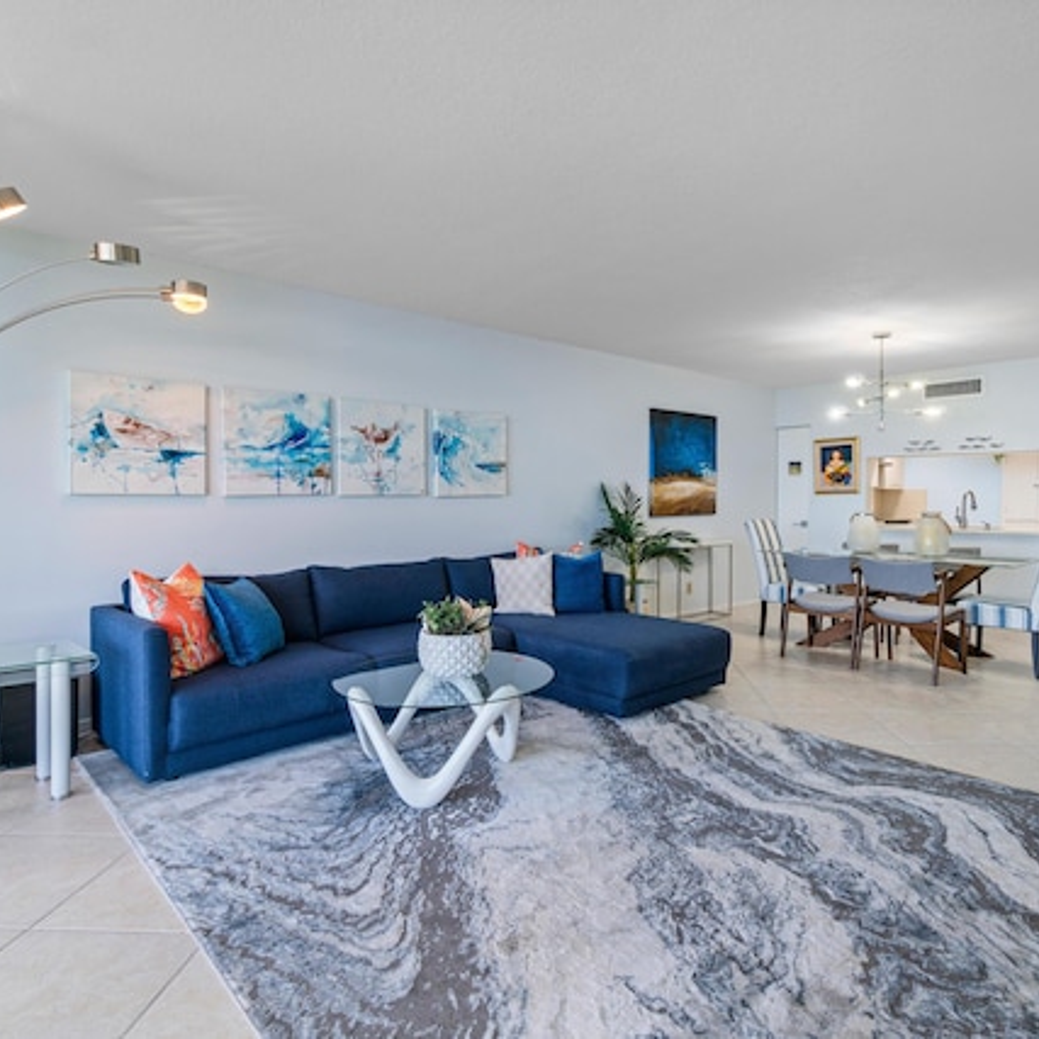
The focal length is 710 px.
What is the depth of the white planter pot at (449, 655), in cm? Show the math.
Endpoints: (416, 651), (491, 651)
Actual size ≈ 31.7 cm
Size in pixels = 491 − 416 = 75 px
Distance from the camera = focal length × actual size ÷ size in pixels = 710 × 31.7 ÷ 75 = 300.1 cm
